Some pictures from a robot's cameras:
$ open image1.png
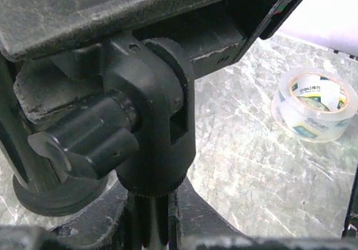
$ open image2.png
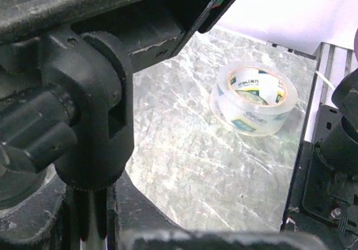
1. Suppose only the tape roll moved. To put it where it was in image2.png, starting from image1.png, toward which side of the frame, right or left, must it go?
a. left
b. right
a.
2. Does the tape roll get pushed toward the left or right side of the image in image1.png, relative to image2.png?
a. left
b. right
b.
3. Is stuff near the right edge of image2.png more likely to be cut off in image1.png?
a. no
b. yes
b.
